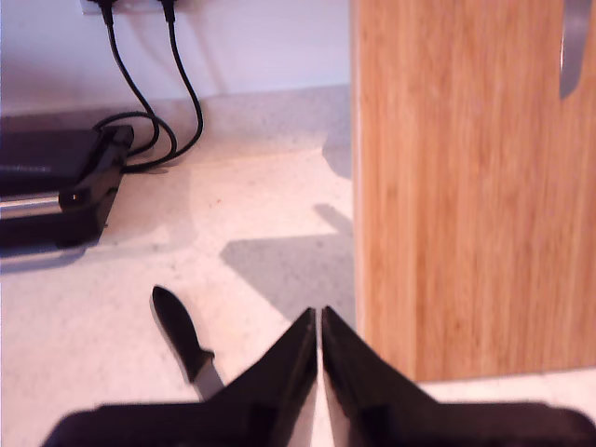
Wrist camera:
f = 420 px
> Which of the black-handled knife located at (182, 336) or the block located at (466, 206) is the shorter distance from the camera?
The closer one is the block.
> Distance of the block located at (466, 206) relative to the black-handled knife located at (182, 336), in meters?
About 0.246 m, straight-line.
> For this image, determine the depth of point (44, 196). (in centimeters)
It's about 38.4 cm away.
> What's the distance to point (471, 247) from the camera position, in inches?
Point (471, 247) sits about 11.8 in away.
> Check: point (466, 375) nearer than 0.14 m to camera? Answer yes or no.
no
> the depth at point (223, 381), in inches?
Estimated at 12.9 in.
